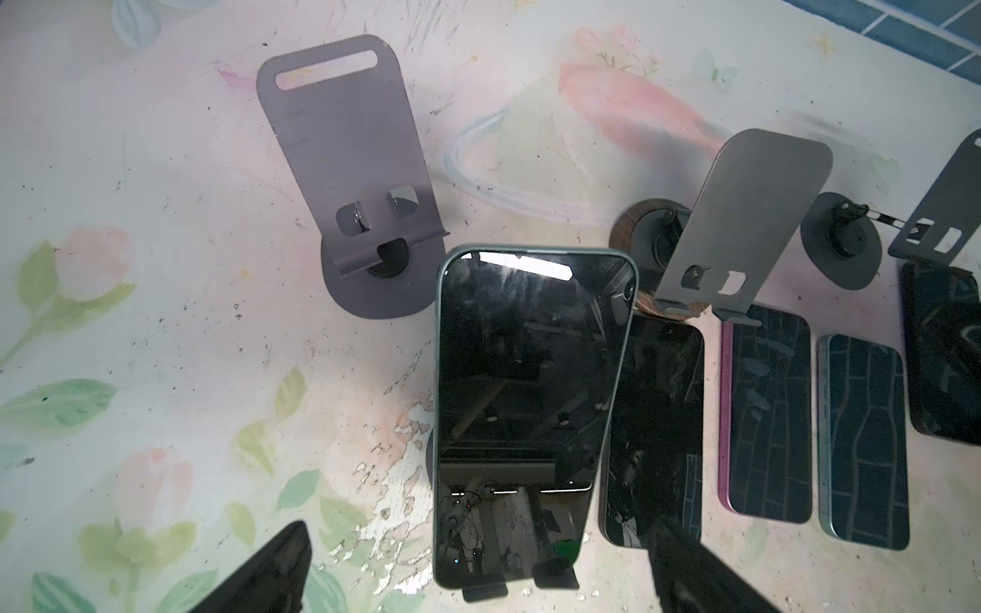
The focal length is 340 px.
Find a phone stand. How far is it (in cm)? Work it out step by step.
Position in the image: (342, 124)
Opposite edges: (303, 197), (424, 162)
Apparent size = sqrt((424 - 303)**2 + (197 - 162)**2) = 126 px
Real size ~ 5.9 cm
Distance = focal length * real size / apparent size = 340 * 5.9 / 126 = 15.9 cm
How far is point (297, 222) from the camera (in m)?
0.23
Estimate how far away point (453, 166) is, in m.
0.26
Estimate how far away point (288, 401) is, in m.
0.21
